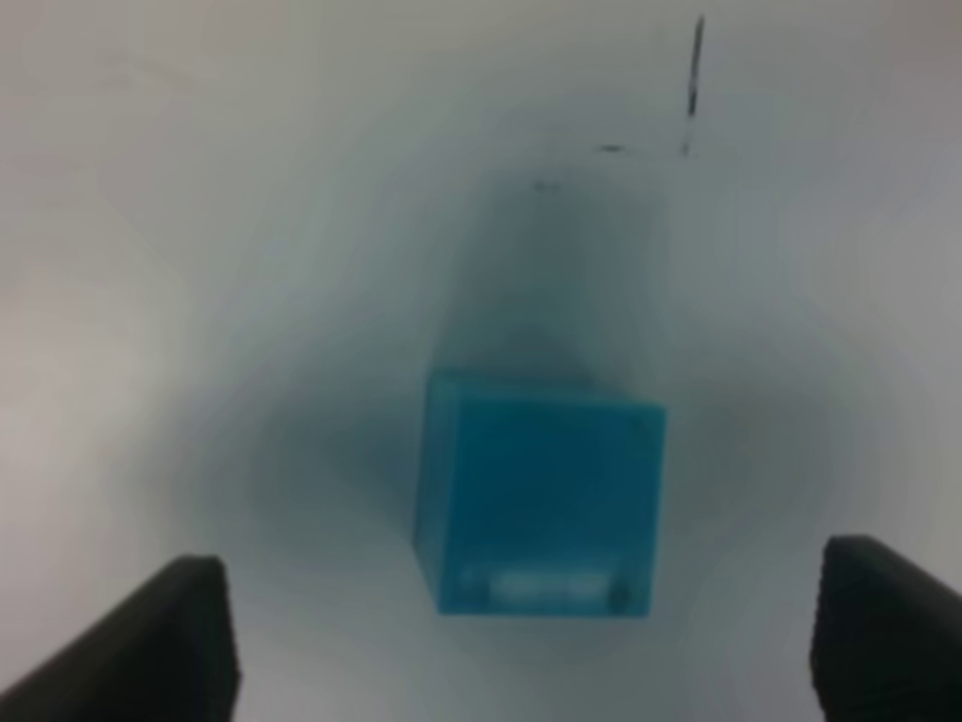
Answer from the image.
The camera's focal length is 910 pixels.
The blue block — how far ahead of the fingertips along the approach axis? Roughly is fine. 38 mm.
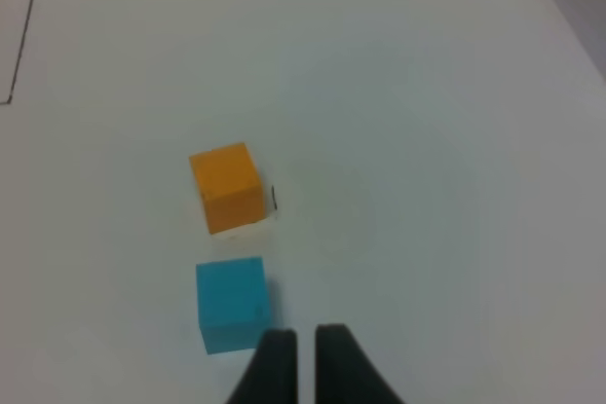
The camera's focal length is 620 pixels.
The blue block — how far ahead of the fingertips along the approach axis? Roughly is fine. 196 mm.
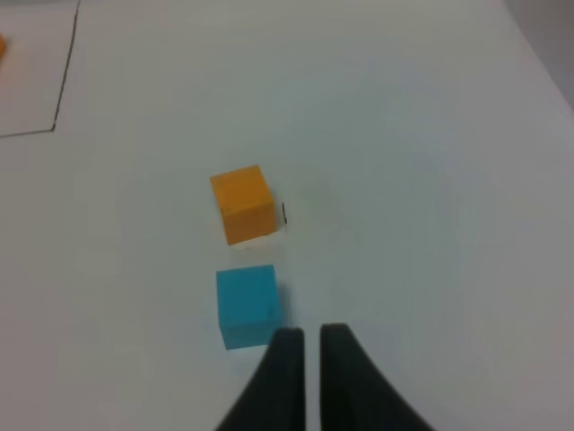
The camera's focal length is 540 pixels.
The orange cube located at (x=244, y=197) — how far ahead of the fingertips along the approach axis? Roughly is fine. 278 mm.
